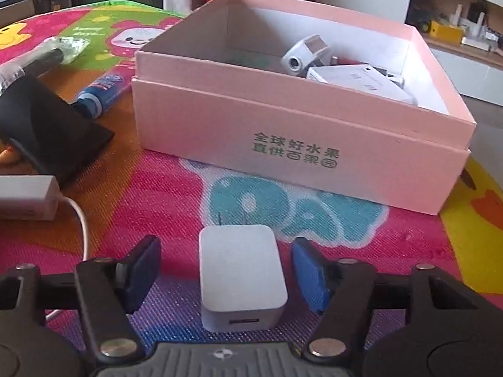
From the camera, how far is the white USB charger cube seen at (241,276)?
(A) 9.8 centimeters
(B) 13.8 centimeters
(B)

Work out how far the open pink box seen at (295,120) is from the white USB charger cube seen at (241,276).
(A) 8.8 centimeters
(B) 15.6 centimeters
(A)

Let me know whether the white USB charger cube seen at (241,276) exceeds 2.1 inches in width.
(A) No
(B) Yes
(A)

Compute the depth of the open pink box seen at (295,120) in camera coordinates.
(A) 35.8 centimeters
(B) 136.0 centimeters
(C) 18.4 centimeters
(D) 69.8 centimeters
(C)

